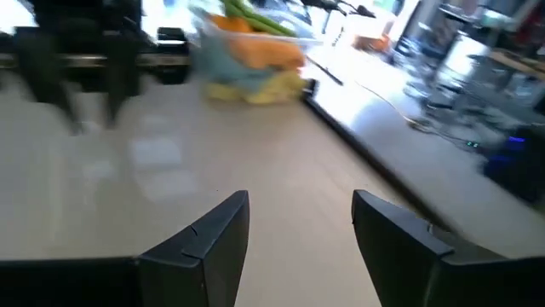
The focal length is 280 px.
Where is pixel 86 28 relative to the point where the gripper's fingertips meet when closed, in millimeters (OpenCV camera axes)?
(-157, -116, 102)

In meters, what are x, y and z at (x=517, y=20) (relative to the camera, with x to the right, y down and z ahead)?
(2.405, -1.350, 2.758)

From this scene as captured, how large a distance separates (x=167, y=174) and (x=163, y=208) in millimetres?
59

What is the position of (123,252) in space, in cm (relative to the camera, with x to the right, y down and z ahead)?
(-15.4, 9.8, 27.7)

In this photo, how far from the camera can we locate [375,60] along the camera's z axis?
13.792 feet

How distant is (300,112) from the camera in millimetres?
608

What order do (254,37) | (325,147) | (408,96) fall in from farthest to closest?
(408,96)
(325,147)
(254,37)

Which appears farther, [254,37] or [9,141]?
[254,37]

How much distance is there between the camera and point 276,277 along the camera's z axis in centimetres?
29.8

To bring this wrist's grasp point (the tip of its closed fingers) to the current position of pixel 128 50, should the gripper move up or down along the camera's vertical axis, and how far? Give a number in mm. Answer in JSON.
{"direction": "up", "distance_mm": 103}

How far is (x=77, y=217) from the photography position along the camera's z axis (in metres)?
0.293

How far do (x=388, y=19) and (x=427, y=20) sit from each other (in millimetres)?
532

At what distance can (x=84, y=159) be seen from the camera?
357mm

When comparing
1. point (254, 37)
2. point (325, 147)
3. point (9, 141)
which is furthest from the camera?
point (325, 147)

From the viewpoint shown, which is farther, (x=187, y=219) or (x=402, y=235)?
(x=187, y=219)

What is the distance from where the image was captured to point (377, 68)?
12.923 ft

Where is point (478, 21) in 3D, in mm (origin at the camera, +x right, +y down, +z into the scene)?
(2259, -1496, 3086)

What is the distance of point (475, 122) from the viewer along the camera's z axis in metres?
3.064

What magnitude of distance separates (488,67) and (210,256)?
12.525 feet

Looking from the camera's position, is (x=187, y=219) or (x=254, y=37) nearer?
(x=187, y=219)

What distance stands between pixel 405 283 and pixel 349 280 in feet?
0.903

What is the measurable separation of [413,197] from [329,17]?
133.65 inches

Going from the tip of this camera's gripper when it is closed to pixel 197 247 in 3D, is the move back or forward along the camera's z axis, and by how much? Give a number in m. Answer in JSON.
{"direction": "back", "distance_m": 0.046}

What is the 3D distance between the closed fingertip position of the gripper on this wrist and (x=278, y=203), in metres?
0.278

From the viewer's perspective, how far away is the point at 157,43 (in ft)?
0.832

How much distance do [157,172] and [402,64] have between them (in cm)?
442.3

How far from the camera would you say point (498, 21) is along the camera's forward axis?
9.529ft
